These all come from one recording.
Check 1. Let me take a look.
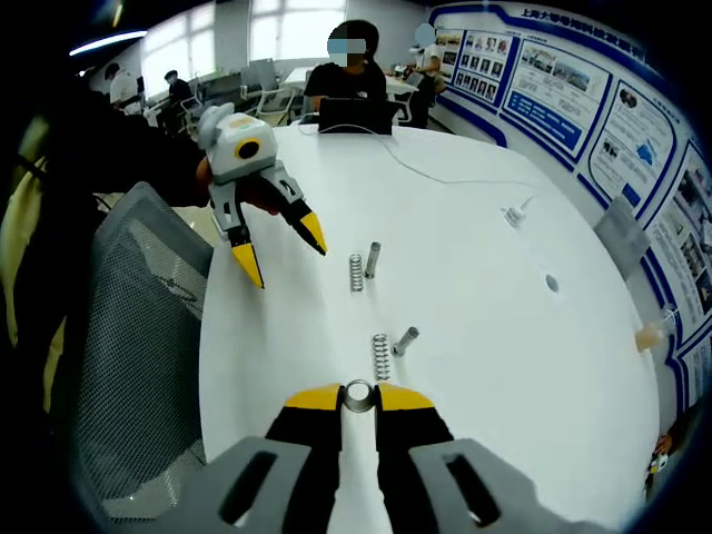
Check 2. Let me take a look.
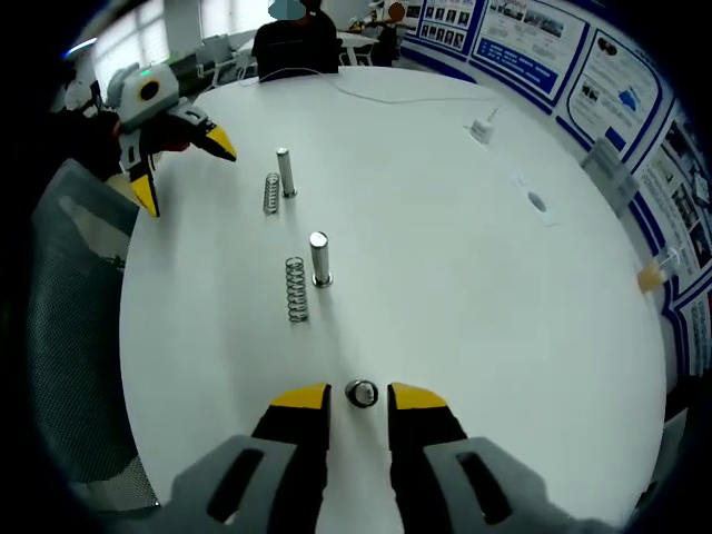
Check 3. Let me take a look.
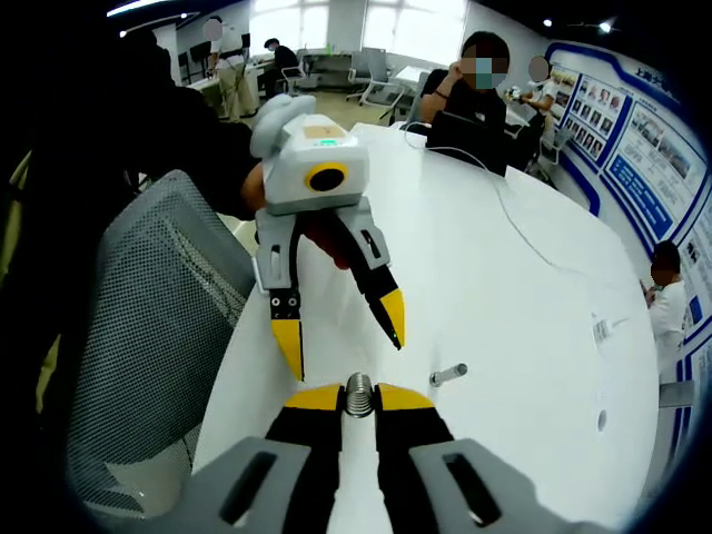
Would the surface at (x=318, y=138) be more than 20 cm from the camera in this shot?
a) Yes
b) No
b) No
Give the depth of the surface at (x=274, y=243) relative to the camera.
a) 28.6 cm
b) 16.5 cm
b) 16.5 cm
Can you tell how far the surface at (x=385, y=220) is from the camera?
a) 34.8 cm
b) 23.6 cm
a) 34.8 cm
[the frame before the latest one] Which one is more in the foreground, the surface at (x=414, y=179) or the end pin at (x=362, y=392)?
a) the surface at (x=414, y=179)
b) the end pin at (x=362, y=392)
b) the end pin at (x=362, y=392)
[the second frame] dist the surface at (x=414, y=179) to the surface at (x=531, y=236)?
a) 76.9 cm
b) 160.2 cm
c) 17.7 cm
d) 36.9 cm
c) 17.7 cm
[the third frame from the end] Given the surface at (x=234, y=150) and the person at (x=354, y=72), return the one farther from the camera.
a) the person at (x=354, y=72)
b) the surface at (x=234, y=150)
a) the person at (x=354, y=72)
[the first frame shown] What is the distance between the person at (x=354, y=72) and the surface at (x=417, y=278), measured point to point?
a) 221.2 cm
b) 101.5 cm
b) 101.5 cm
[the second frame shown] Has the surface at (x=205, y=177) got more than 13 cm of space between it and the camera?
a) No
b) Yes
b) Yes
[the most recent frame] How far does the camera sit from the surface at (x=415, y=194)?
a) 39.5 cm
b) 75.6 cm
a) 39.5 cm
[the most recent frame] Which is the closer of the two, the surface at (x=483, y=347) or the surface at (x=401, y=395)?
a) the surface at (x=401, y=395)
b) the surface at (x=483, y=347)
a) the surface at (x=401, y=395)
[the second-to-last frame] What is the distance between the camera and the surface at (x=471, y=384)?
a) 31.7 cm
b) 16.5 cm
b) 16.5 cm
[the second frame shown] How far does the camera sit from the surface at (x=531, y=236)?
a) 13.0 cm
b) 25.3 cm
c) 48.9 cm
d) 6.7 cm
b) 25.3 cm
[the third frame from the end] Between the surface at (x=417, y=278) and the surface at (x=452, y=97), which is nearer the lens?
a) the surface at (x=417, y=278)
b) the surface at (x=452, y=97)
a) the surface at (x=417, y=278)
